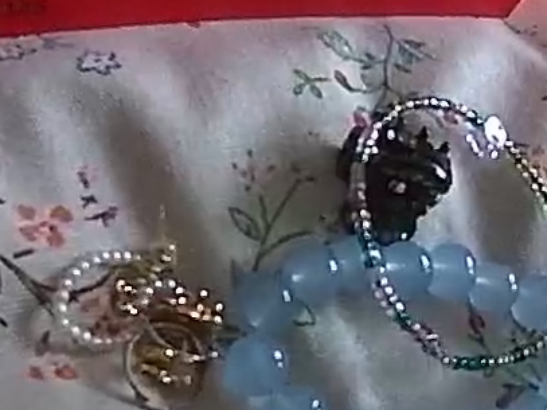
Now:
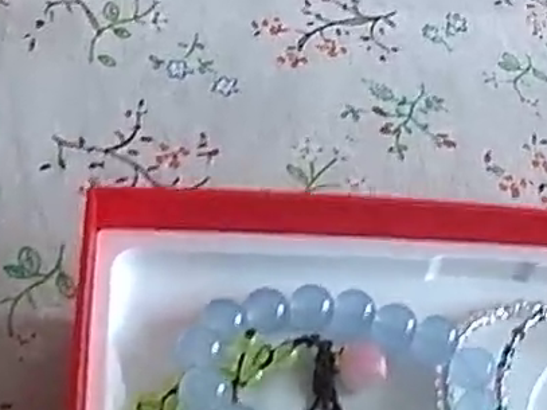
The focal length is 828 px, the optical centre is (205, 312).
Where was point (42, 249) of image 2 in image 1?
out of view
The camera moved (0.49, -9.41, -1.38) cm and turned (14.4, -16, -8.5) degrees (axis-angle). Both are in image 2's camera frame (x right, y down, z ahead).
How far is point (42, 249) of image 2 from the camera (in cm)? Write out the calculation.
In image 1: out of view, so can't triangulate
Estimated depth ≈ 24.8 cm
